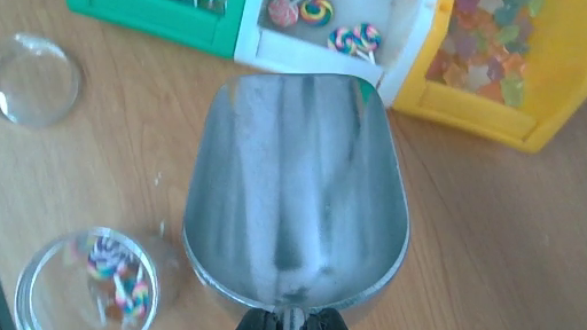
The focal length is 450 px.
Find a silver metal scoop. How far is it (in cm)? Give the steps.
Location: (297, 232)
Endpoints: (192, 261), (401, 261)
Size in the image = 401 − 192 = 209 px
Real size ≈ 4.7 cm
Depth = focal length × real size ÷ size in the image = 450 × 4.7 ÷ 209 = 10.1 cm
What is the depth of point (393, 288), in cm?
34.5
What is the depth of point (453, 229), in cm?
35.6
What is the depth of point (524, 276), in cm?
35.9
